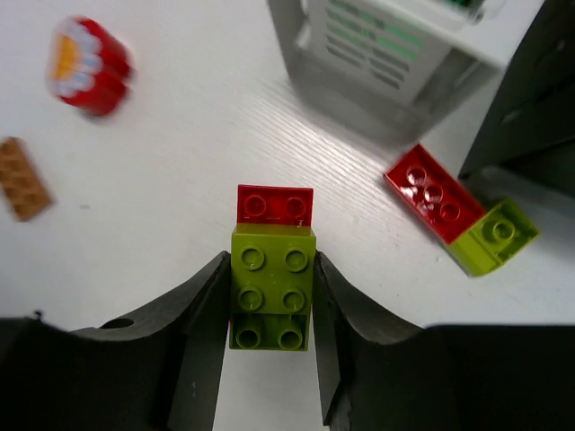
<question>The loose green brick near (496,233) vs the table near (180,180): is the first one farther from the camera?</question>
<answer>No.</answer>
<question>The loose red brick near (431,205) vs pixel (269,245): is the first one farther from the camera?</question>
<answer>Yes.</answer>
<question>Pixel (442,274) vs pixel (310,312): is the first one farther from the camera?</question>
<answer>Yes.</answer>
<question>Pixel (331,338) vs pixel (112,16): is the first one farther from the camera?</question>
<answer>No.</answer>
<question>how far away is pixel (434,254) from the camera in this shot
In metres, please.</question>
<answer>0.252</answer>
